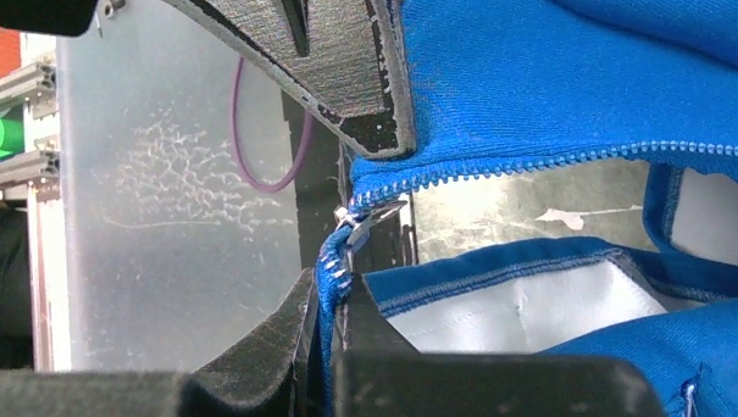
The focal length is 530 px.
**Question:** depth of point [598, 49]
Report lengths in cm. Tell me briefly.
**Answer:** The distance from the camera to point [598, 49] is 16.3 cm.

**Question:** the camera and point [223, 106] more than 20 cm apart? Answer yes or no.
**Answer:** Yes.

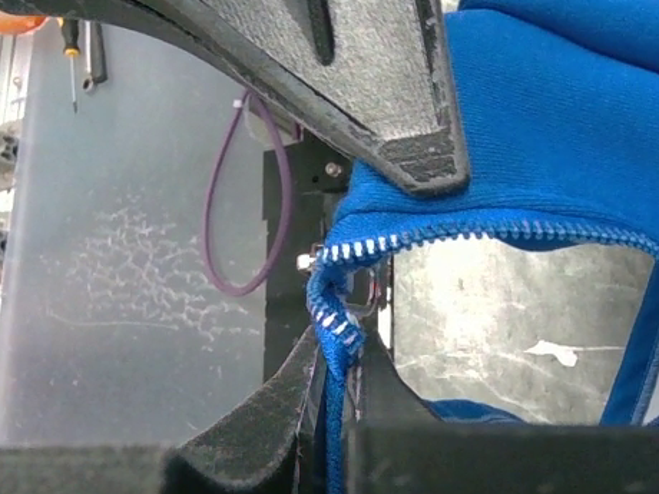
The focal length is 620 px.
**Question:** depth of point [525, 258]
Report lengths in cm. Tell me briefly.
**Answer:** The distance from the camera to point [525, 258] is 43.8 cm.

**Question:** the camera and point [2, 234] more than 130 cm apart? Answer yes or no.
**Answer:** No.

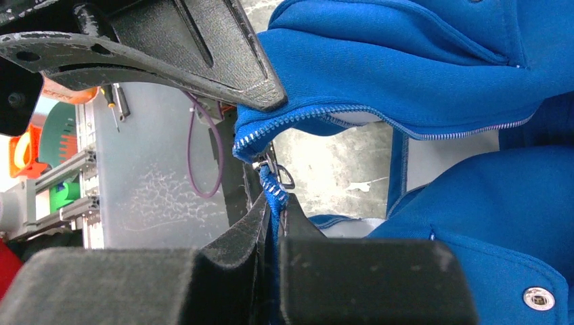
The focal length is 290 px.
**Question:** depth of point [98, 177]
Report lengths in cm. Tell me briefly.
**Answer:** The distance from the camera to point [98, 177] is 72.9 cm.

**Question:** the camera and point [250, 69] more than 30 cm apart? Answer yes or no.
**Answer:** No.

